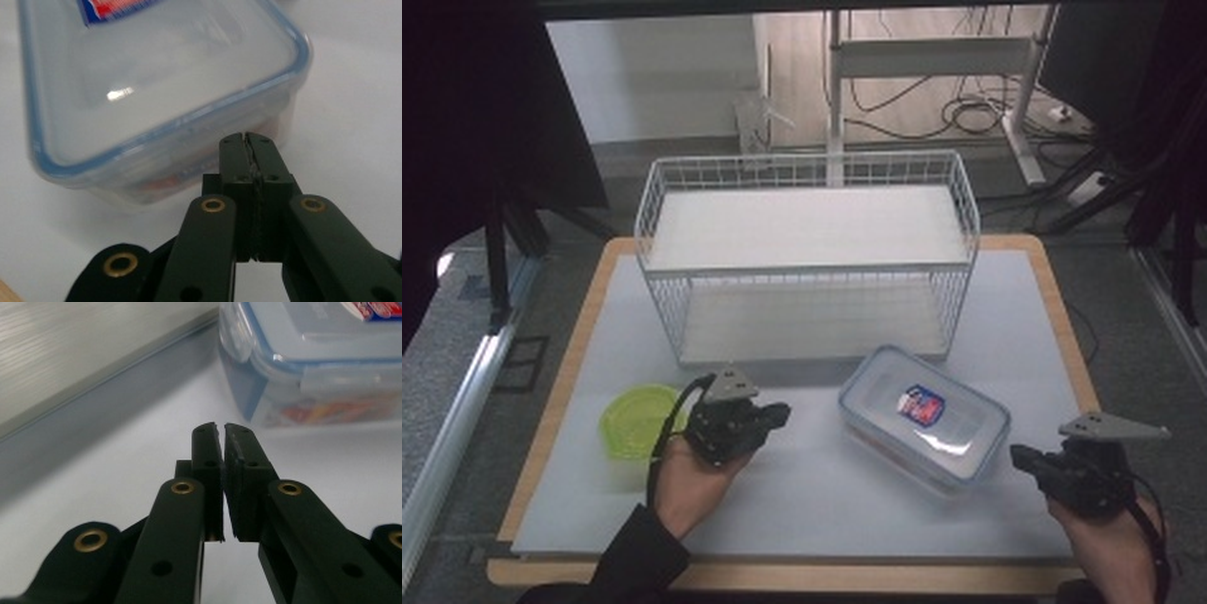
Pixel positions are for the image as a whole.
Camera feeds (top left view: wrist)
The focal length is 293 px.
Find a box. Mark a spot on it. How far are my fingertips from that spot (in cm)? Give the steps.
Where the fingertips would meet: pixel (241, 156), depth ~ 11.2 cm
Box: pixel (148, 80), depth ~ 12.4 cm
Ahead = object depth - fingertip depth = 12.4 - 11.2 = 1.2 cm
Right of the fingertips ~ -3.9 cm
Down from the fingertips ~ -3.2 cm
Straight-line distance = sqrt(ahead**2 + right**2 + down**2) = sqrt(1.2**2 + (-3.9)**2 + (-3.2)**2) = 5.2 cm
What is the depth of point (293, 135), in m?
0.179
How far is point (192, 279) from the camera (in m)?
0.050
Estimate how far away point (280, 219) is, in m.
0.077
